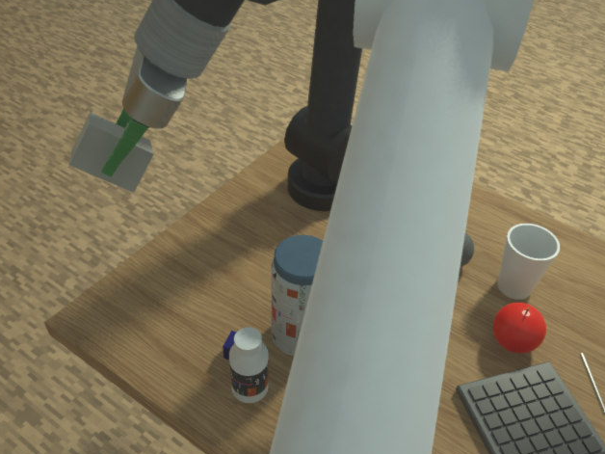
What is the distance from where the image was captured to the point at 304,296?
69.7 cm

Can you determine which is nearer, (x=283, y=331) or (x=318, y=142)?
(x=283, y=331)

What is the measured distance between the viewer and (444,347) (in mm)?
249

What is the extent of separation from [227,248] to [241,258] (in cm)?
2.9

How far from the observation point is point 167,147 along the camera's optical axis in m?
2.146

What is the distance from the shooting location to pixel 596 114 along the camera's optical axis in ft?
7.870

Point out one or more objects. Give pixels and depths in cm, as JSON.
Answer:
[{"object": "bottle", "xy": [249, 365], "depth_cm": 68.8}, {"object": "cup", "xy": [524, 268], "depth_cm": 81.4}, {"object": "hex key", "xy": [597, 393], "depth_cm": 76.0}, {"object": "block", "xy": [102, 146], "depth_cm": 64.0}]

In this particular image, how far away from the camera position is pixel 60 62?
251.3cm

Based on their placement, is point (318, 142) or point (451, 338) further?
point (318, 142)

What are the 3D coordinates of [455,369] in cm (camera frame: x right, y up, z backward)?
(19.2, -17.9, -78.2)

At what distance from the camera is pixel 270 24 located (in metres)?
2.811

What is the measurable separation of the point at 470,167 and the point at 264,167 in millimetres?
788

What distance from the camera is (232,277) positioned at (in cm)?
87.7

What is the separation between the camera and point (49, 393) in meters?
1.468

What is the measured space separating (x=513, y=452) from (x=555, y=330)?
21.0cm

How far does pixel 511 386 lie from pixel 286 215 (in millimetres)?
412

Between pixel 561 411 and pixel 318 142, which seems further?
pixel 318 142

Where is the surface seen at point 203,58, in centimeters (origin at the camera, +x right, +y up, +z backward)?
(-9.1, 15.6, -58.1)
